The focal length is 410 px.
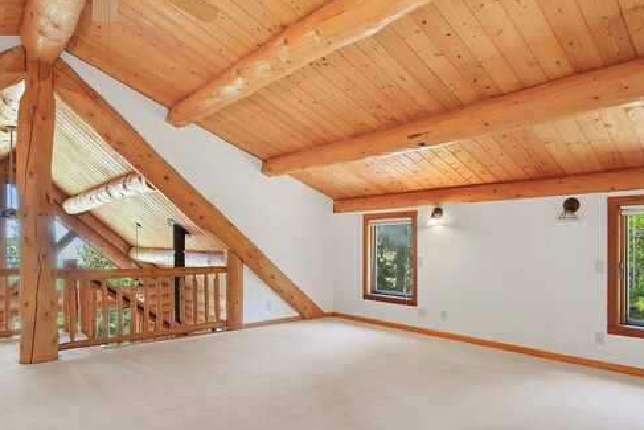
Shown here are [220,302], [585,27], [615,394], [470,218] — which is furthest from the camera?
[220,302]

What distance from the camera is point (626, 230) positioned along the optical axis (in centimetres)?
388

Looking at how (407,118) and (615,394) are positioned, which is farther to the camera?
(407,118)

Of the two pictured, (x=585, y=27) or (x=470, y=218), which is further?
(x=470, y=218)

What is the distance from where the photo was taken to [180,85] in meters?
4.30

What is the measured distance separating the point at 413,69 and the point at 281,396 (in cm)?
272

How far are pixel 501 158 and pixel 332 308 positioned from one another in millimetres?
3606

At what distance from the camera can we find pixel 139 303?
7.71 metres

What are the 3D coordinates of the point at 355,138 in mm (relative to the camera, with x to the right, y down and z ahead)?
(360, -819, 4487)

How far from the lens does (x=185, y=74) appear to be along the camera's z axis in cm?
410

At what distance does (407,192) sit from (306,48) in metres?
3.03

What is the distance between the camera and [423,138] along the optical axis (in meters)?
3.79

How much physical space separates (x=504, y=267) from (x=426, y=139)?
189 cm

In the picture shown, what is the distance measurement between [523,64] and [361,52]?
1185 mm

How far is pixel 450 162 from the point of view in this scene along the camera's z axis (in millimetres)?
4536

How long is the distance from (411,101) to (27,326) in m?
4.11

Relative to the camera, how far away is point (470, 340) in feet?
15.8

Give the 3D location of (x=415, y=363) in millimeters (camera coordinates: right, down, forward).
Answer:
(915, 1442, 3941)

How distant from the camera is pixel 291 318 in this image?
6111mm

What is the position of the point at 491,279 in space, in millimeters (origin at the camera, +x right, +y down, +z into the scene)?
(1962, 753, 4710)

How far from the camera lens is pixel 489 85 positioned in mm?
3260

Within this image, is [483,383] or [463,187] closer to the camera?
[483,383]

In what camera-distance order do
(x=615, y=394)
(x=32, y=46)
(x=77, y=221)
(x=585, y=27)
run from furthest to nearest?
(x=77, y=221), (x=32, y=46), (x=615, y=394), (x=585, y=27)
